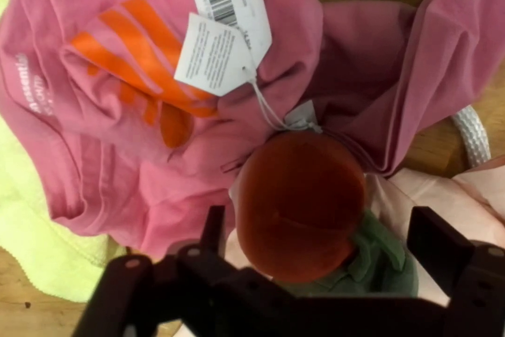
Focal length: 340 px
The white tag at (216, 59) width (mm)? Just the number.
38
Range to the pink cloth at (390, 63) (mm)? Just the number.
204
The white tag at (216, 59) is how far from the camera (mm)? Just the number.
167
